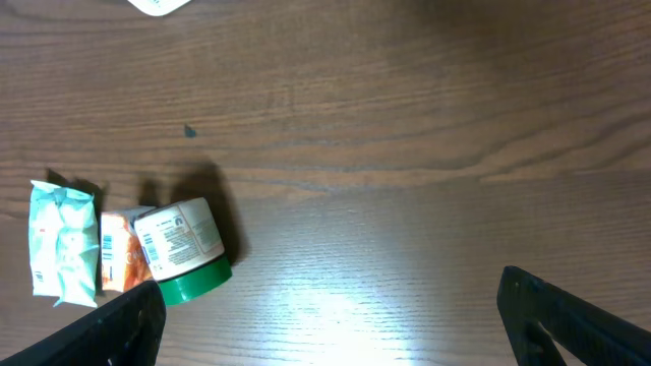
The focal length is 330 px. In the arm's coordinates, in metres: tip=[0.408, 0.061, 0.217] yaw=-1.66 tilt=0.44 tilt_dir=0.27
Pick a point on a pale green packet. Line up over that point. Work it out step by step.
Pale green packet: pixel (64, 245)
Where the gripper would land: (361, 215)
Gap right in the image ~ -0.310 m
Gap up in the image ~ -0.039 m
Image right, in the arm's axes = (cos(yaw), sin(yaw)) = (cos(-1.66), sin(-1.66)) = (-0.089, -0.996)
Image up, in the arm's axes = (-sin(yaw), cos(yaw)) = (0.996, -0.089)
Move = gap right * image right + gap up * image up = -0.310 * (-0.089, -0.996) + (-0.039) * (0.996, -0.089) = (-0.011, 0.312) m
Goal = tip + move = (0.408, 0.061) + (-0.011, 0.312) = (0.397, 0.373) m
Distance to move = sqrt((-0.011)**2 + 0.312**2) = 0.312 m
Lined up to begin with (within 0.02 m)? 0.312 >= 0.02, so no
